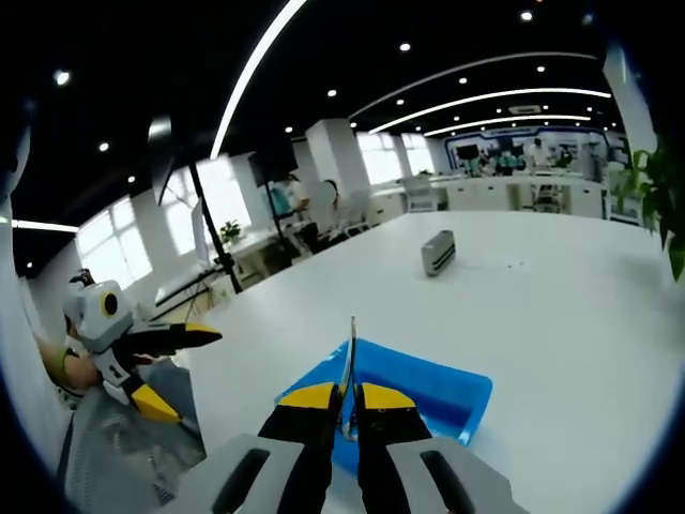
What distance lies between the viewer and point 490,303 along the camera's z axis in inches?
11.97

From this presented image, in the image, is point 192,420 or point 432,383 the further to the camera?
point 192,420

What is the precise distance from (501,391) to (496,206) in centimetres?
243.6

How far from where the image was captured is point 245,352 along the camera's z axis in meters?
0.370

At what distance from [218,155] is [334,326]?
447.2 cm

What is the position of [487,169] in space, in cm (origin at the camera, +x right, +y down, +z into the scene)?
(321.4, -235.5, 397.6)

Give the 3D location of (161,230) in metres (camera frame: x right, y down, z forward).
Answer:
(-3.185, -0.752, 2.924)

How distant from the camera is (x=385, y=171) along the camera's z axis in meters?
5.135

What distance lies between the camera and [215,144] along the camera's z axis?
8.774 feet

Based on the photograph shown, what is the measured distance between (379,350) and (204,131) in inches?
153.48

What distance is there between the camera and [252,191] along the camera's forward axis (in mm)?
3897

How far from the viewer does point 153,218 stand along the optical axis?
2.800 m

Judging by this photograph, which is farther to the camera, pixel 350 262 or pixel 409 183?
pixel 409 183

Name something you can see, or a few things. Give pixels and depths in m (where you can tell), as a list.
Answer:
- container (439,391): 0.180 m
- tweezers (352,359)

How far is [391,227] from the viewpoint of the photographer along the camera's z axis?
958mm

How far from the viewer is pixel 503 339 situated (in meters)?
0.230

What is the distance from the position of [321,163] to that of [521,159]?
4.132m

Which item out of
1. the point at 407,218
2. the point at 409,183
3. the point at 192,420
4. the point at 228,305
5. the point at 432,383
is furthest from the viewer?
the point at 409,183
